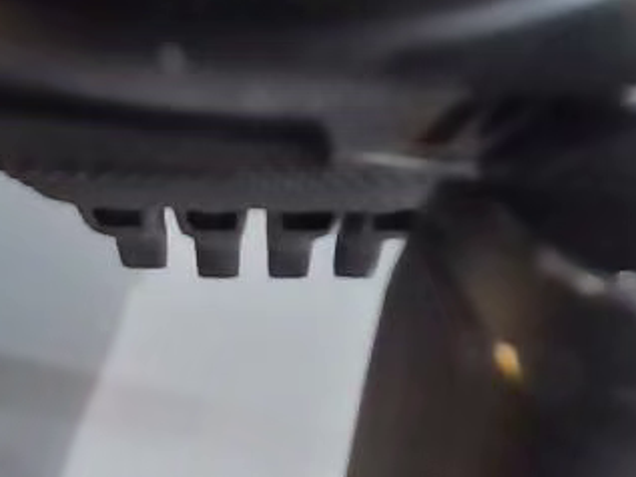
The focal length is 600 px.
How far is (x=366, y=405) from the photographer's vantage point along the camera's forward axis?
6.6 cm

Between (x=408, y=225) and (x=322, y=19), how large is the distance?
0.176 feet

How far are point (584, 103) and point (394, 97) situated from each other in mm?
15

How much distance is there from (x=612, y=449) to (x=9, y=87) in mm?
53

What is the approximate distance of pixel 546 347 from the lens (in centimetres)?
4.5

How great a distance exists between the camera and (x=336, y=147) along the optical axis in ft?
0.18

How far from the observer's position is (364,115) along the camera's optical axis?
52 millimetres

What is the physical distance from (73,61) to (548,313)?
41 millimetres

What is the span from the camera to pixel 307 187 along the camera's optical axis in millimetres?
67

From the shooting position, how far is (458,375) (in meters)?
0.05

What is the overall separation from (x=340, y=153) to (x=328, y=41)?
0.01 metres

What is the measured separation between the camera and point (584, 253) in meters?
0.05

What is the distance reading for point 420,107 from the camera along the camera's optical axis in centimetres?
5.2

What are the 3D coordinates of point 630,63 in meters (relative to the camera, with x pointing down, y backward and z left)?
(-0.013, -0.050, -0.023)

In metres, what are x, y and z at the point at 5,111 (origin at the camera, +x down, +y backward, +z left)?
(-0.011, -0.051, 0.027)

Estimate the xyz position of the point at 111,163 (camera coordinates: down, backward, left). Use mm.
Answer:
(-7, -59, 20)

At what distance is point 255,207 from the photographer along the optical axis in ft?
0.26

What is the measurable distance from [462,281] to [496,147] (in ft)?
0.04
